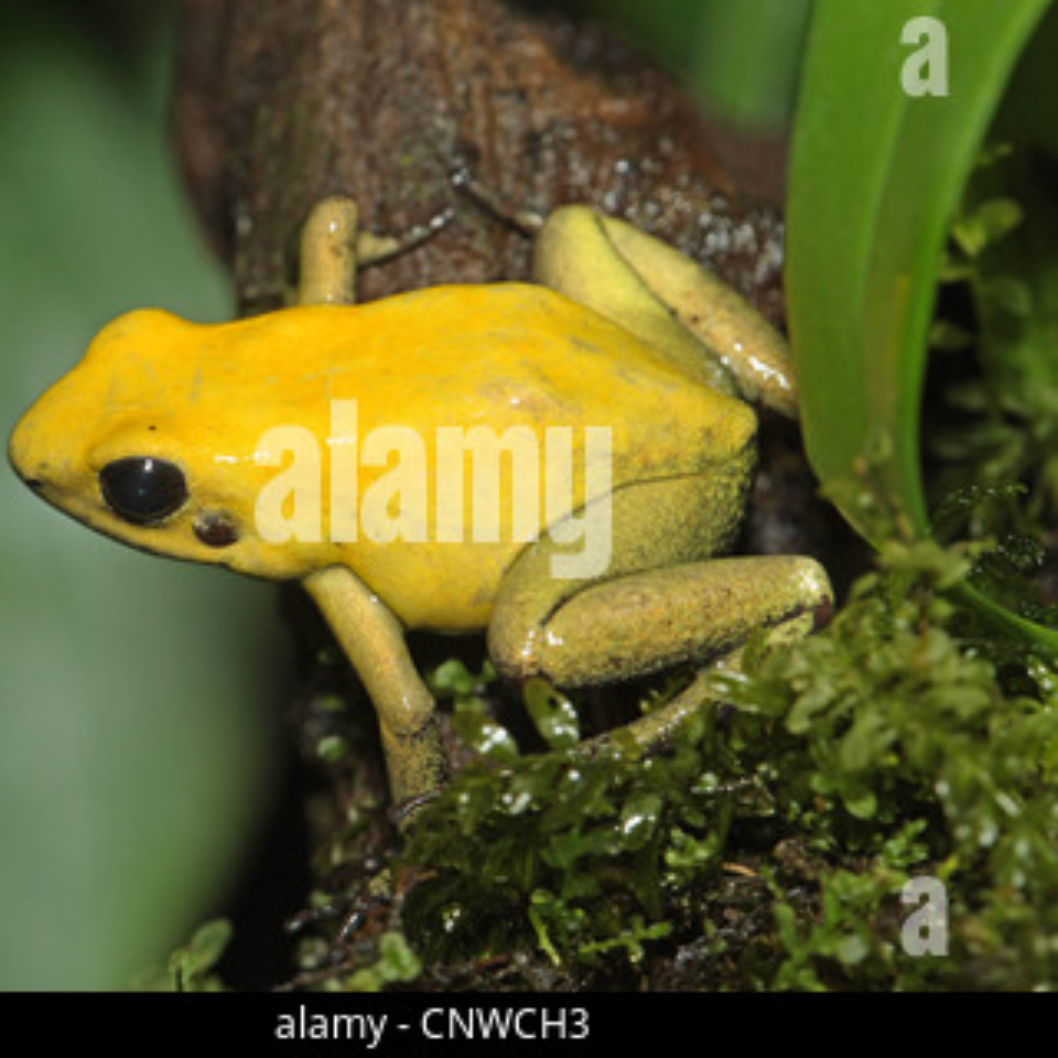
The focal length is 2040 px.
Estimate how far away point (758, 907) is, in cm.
9.3
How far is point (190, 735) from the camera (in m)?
0.12
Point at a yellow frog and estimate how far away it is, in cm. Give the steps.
Position in the image: (454, 398)
Edges: (18, 431), (824, 576)
Apparent span = √((824 - 18)² + (576 - 431)²) = 819 px
True span ≈ 4.1 cm
Depth = focal length × true span / apparent span = 2040 × 4.1 / 819 = 10.2 cm
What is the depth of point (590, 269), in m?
0.11
